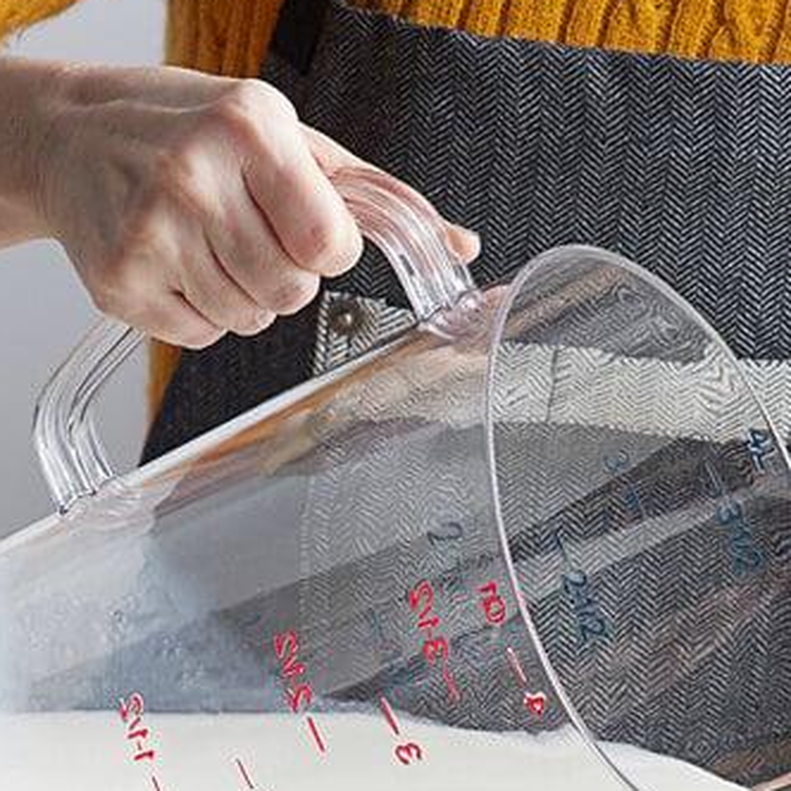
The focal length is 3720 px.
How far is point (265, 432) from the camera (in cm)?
99.5
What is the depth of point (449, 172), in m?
1.282
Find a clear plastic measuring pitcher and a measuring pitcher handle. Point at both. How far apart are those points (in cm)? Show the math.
Clear plastic measuring pitcher: at (334, 661), depth ≈ 94.7 cm
Measuring pitcher handle: at (115, 339), depth ≈ 101.0 cm
Gap across the image ≈ 10.6 cm
Depth gap = 101.0 − 94.7 = 6.3 cm
Straight-line distance = √(gap across the image² + depth gap²) = √(10.6² + 6.3²) = 12.3 cm
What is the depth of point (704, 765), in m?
0.987
